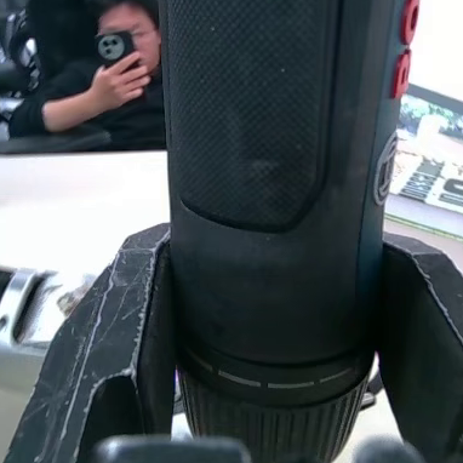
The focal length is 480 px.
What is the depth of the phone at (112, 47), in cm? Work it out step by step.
True size: about 7.7 cm
Edge pixels: (97, 52), (133, 41)
Size in pixels = sqrt((133 - 97)^2 + (52 - 41)^2) = 38 px
Depth = focal length * true size / size in pixels = 480 * 7.7 / 38 = 97.3 cm
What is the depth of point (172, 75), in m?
0.066
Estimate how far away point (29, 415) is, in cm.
5.4
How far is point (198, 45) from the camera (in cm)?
6.2
